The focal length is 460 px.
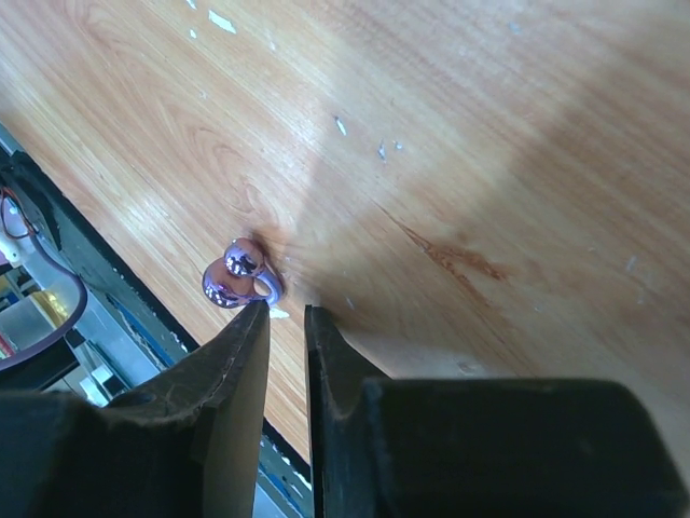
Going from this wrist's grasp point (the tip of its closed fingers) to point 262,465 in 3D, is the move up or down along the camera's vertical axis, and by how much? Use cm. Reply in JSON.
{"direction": "down", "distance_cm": 13.7}

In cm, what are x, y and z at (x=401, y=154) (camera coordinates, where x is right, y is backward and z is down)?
(1.1, -9.1, -2.0)

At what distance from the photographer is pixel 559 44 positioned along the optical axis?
6.3cm

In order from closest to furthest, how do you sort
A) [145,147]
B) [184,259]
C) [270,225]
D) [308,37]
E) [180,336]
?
[308,37]
[270,225]
[145,147]
[184,259]
[180,336]

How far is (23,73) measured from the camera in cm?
21.7

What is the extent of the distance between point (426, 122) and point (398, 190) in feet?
0.06

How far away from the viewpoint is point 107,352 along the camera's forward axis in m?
0.64

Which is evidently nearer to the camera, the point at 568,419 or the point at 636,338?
the point at 568,419

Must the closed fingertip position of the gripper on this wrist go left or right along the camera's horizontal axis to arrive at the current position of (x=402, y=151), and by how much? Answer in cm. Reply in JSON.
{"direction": "right", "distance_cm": 3.0}

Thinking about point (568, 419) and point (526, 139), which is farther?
point (526, 139)

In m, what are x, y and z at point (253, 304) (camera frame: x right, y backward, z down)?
(-0.028, -0.139, 0.014)

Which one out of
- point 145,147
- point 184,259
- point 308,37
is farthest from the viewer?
point 184,259

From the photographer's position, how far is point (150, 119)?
0.501 ft

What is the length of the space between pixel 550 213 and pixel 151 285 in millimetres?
250

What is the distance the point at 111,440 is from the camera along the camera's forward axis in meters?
0.04

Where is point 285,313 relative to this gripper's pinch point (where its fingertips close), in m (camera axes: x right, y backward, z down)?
(-0.003, -0.019, 0.003)

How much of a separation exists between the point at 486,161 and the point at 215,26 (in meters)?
0.07

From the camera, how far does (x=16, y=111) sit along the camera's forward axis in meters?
0.26

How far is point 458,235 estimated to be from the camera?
0.306 ft

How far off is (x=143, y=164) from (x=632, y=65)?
16.6cm

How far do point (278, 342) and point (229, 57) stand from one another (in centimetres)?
11.4

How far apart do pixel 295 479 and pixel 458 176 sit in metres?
0.28

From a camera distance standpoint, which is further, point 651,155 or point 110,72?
point 110,72

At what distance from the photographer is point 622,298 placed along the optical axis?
7.8 centimetres

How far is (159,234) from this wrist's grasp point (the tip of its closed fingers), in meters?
0.10

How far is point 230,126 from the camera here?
0.405ft

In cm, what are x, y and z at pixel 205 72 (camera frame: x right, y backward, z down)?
(-3.7, -11.7, -4.9)
